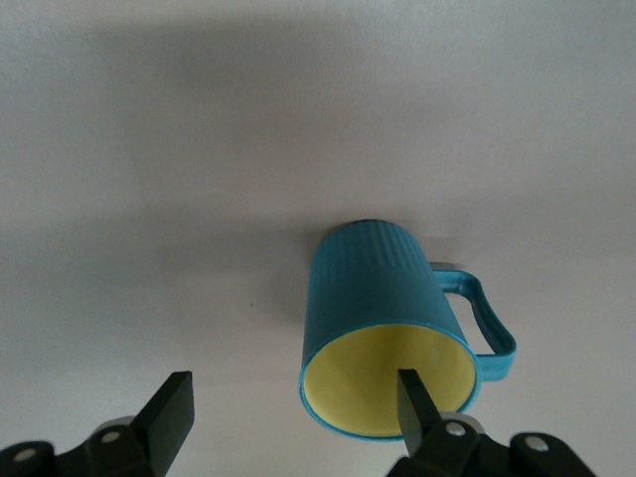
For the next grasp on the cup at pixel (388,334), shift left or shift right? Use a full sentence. Relative to my fingers, the cup at pixel (388,334) is on my right.
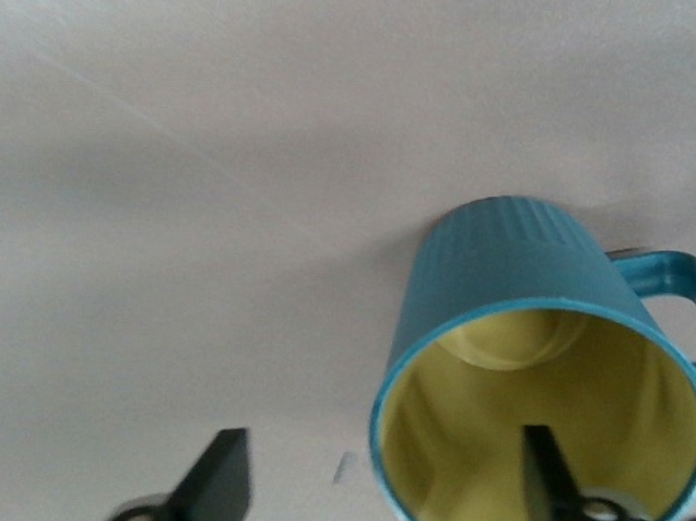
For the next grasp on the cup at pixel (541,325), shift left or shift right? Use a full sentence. Relative to my fingers, the cup at pixel (541,325) is on my right.
